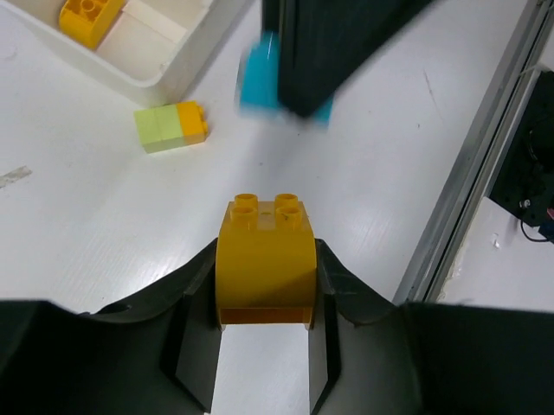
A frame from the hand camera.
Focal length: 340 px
Of the spot at [513, 232] and the spot at [40, 274], the one nearer the lens is the spot at [40, 274].
The direct distance between the spot at [294, 23] and the spot at [447, 54] works out to 40.1 centimetres.
The z-distance from the camera to the spot at [356, 45] is 10.3 centimetres.
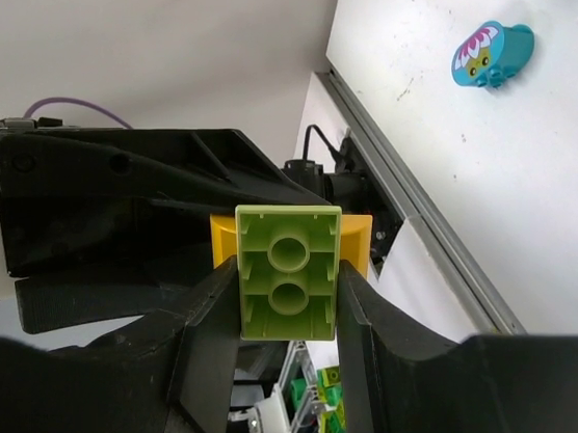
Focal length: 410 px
Of the spot at [190, 293] and the spot at [132, 303], the one nearer the lens is the spot at [190, 293].
The direct distance between the spot at [188, 421] and the spot at [224, 42] works out to 69.9 centimetres.
The z-distance from the camera to the spot at [188, 421] is 7.6 centimetres.
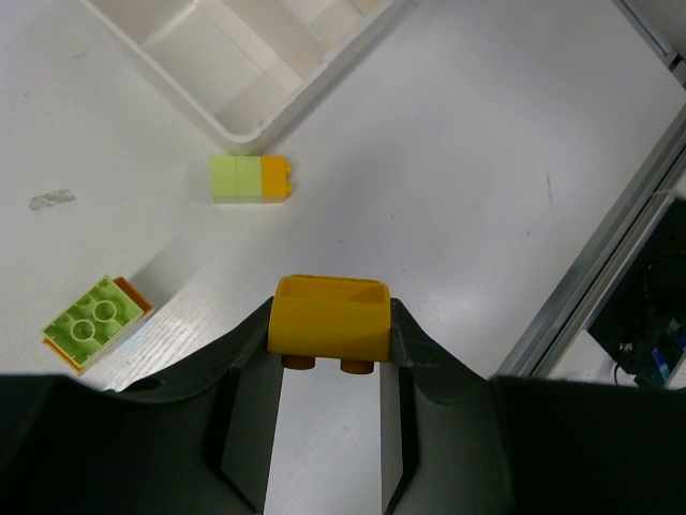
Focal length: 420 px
Of the spot at [672, 313] and the spot at [40, 103], the one nearer the lens is the spot at [40, 103].
The direct distance between the spot at [672, 313] and the spot at [243, 468] works out to 49.5 centimetres.
The z-distance from the camera to the spot at [289, 420] is 35.0 centimetres.
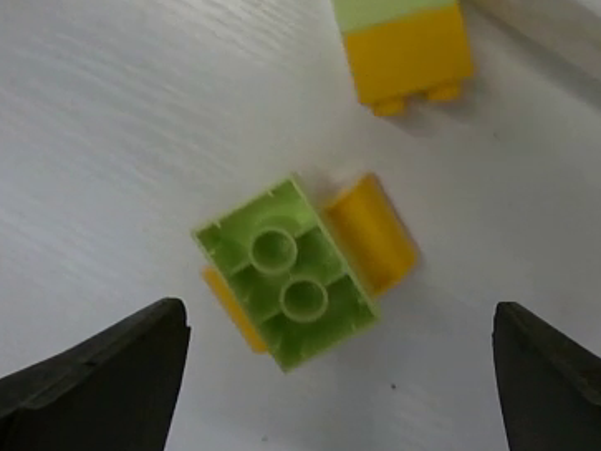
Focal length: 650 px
Of the spot at [103, 62] and the spot at [313, 246], the one nearer the lens is the spot at [313, 246].
The direct distance between the spot at [485, 294] and the spot at [358, 426] works out to 6.6 centimetres.
The z-distance from the camera to the spot at [17, 393] is 9.4 centimetres.
